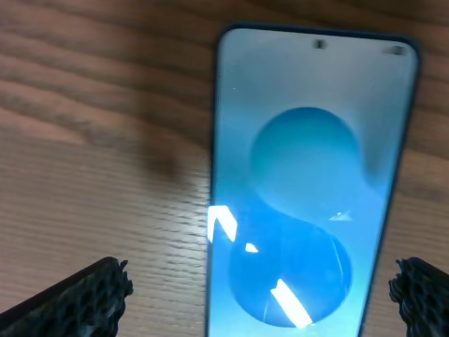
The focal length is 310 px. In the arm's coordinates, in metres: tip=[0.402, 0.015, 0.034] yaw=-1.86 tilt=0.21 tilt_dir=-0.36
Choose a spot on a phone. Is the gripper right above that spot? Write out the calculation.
Phone: pixel (316, 84)
Where the gripper would land: (254, 229)
Gap right in the picture ≈ 0.022 m
Gap up in the picture ≈ 0.059 m
Picture right, in the arm's axes = (cos(yaw), sin(yaw)) = (cos(-1.86), sin(-1.86)) = (-0.285, -0.958)
Picture up, in the arm's axes = (-sin(yaw), cos(yaw)) = (0.958, -0.285)
Move = gap right * picture right + gap up * picture up = 0.022 * (-0.285, -0.958) + 0.059 * (0.958, -0.285) = (0.050, -0.038) m
Target = tip + move = (0.402, 0.015) + (0.050, -0.038) = (0.452, -0.023) m
Distance to move = sqrt(0.050^2 + (-0.038)^2) = 0.063 m
Lined up (within 0.02 m)? 0.063 >= 0.02, so no
